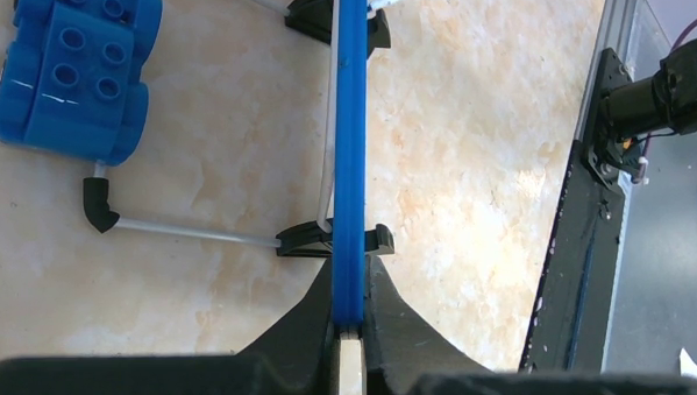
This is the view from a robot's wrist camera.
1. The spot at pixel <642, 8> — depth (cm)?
78.1 cm
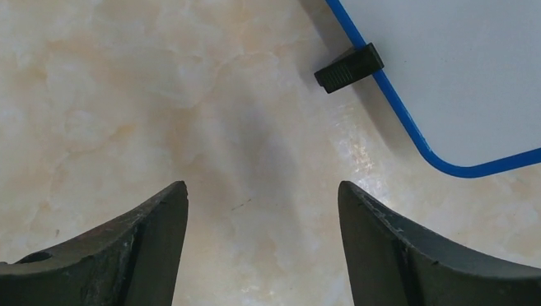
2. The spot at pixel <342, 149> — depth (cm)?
20.3 cm
